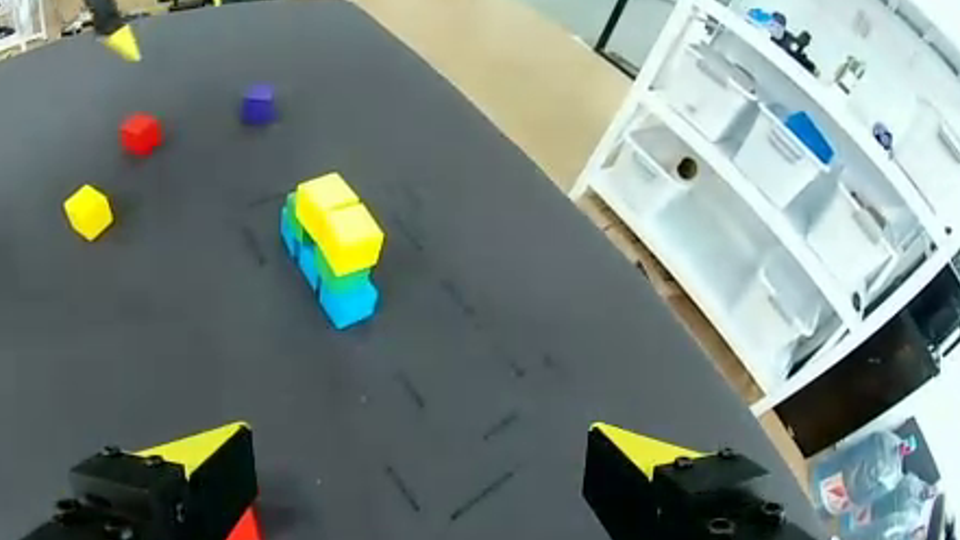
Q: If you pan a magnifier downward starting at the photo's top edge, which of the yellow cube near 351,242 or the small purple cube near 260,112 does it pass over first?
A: the small purple cube
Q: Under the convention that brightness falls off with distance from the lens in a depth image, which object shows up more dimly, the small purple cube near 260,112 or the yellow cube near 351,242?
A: the small purple cube
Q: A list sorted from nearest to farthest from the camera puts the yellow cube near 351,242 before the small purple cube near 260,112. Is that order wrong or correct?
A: correct
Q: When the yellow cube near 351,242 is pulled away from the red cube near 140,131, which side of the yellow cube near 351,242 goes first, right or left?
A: right
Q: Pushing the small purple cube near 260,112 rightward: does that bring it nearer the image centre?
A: yes
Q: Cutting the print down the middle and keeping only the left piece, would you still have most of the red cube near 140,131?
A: yes
